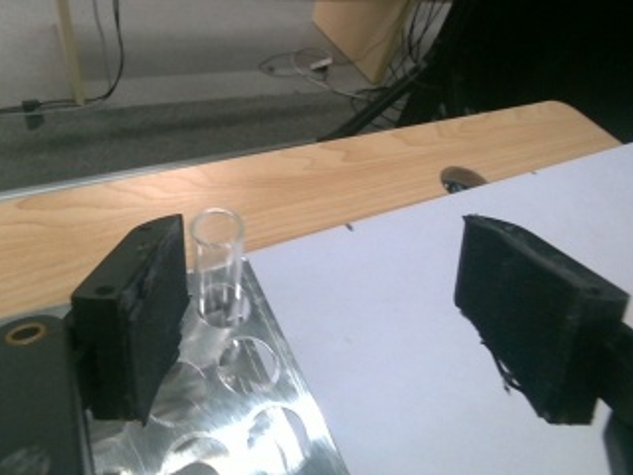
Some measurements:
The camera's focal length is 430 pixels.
Give the depth of the metal rack located at column 256, row 394 relative to the camera. Measure in metres. Digits only.
0.130
Of the point at column 349, row 355 and the point at column 562, row 131, is the latter farther from the camera? True or false?
true
What is the distance between the camera and the point at column 592, row 373? Measure in metres. Digits only.
0.074
How big is the depth gap between the point at column 277, row 80 and the point at column 402, row 80? Measure in metres. Digits only.
0.250
